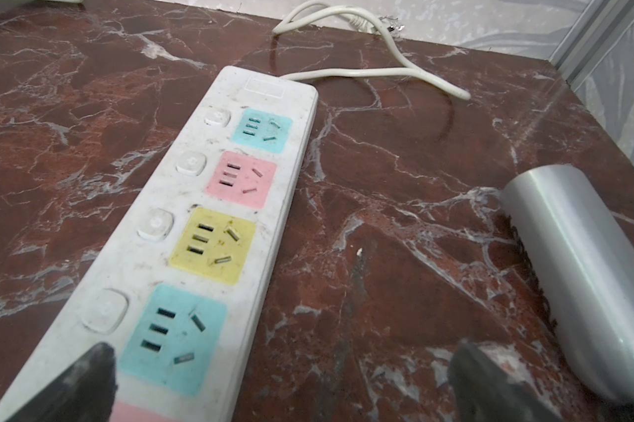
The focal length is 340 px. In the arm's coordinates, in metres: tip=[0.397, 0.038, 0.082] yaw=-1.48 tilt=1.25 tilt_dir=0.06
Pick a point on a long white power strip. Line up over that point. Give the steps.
Long white power strip: pixel (228, 197)
Spot straight below the gripper: (259, 417)
Gap right in the image: about -0.021 m
Gap up in the image: about 0.087 m
Image right, in the arm's axes = (cos(yaw), sin(yaw)) = (cos(-1.48), sin(-1.48)) = (0.091, -0.996)
Image up, in the arm's axes = (-sin(yaw), cos(yaw)) = (0.996, 0.091)
Move = gap right * image right + gap up * image up = -0.021 * (0.091, -0.996) + 0.087 * (0.996, 0.091) = (0.085, 0.029) m
Target = tip + move = (0.397, 0.038) + (0.085, 0.029) = (0.482, 0.067) m
Length of the move = sqrt(0.085^2 + 0.029^2) = 0.090 m
Already lined up (within 0.02 m)? 0.090 >= 0.02, so no
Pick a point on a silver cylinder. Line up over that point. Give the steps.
Silver cylinder: pixel (599, 279)
Spot straight below the gripper: (259, 417)
Gap right in the image: about 0.165 m
Gap up in the image: about 0.047 m
Image right, in the arm's axes = (cos(yaw), sin(yaw)) = (cos(-1.48), sin(-1.48)) = (0.091, -0.996)
Image up, in the arm's axes = (-sin(yaw), cos(yaw)) = (0.996, 0.091)
Move = gap right * image right + gap up * image up = 0.165 * (0.091, -0.996) + 0.047 * (0.996, 0.091) = (0.062, -0.160) m
Target = tip + move = (0.397, 0.038) + (0.062, -0.160) = (0.459, -0.122) m
Length of the move = sqrt(0.062^2 + (-0.160)^2) = 0.172 m
Already lined up (within 0.02 m)? 0.172 >= 0.02, so no
